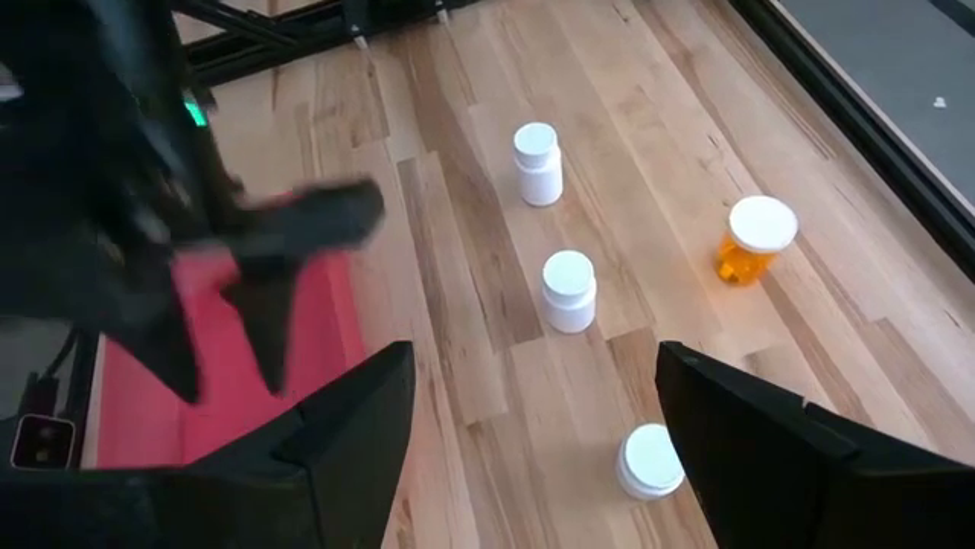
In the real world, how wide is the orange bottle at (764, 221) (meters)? 0.040 meters
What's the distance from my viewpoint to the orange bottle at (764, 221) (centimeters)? 34.8 centimeters
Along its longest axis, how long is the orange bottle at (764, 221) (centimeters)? 7.2 centimeters
